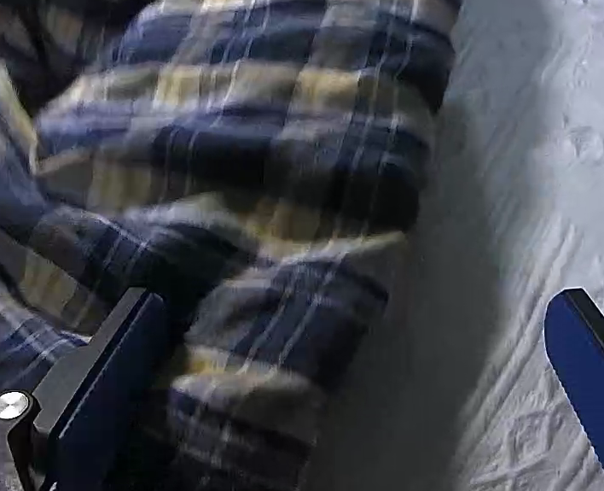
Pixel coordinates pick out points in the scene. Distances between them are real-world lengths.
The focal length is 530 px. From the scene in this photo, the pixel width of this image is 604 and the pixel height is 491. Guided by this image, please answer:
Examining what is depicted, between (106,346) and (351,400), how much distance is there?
2.54 inches

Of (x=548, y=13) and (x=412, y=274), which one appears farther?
(x=548, y=13)

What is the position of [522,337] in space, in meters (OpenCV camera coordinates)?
(0.056, 0.025, 0.126)

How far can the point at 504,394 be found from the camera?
12.1cm

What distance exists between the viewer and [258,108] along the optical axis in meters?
0.138

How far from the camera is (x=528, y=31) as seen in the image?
0.181 meters

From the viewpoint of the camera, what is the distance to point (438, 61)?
14.9cm

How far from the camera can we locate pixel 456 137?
16.3cm

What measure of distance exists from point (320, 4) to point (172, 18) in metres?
0.056

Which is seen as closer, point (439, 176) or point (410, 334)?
point (410, 334)

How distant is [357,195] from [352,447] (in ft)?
0.208

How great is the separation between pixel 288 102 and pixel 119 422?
0.298 feet

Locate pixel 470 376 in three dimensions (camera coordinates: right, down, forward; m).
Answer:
(0.041, 0.034, 0.125)

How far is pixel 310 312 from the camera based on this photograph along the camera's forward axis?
118 mm

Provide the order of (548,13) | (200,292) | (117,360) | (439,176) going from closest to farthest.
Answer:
1. (117,360)
2. (200,292)
3. (439,176)
4. (548,13)

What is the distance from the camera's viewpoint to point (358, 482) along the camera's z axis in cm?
12.0

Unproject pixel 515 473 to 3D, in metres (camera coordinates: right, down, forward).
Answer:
(0.048, 0.057, 0.110)

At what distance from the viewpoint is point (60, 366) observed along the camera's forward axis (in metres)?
0.088

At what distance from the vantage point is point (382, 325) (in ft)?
0.456

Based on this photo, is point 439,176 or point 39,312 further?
point 439,176

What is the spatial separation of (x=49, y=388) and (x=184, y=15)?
0.135 metres

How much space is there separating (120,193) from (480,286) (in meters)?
0.101

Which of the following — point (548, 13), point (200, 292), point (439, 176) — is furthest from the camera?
point (548, 13)
